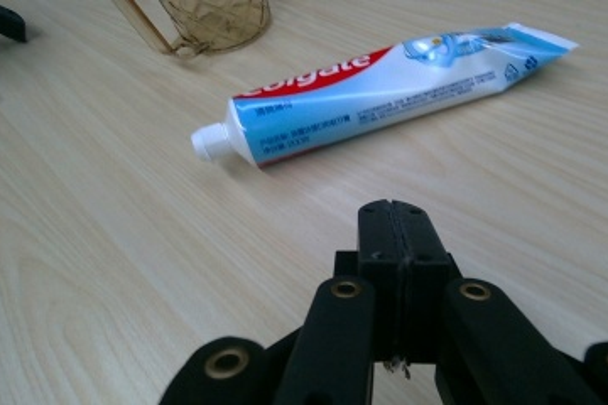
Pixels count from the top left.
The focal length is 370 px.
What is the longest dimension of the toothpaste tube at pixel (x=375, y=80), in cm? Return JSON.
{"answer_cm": 20}
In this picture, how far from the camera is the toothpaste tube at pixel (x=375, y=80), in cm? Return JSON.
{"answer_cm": 19}
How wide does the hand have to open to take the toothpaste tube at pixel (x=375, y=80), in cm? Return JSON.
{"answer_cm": 4}
